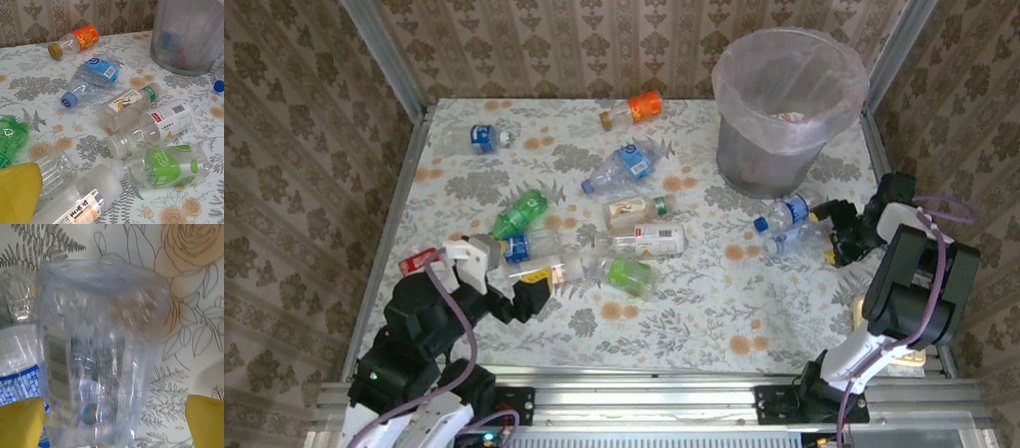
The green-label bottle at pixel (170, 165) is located 0.254 m from the end effector's fingertips.
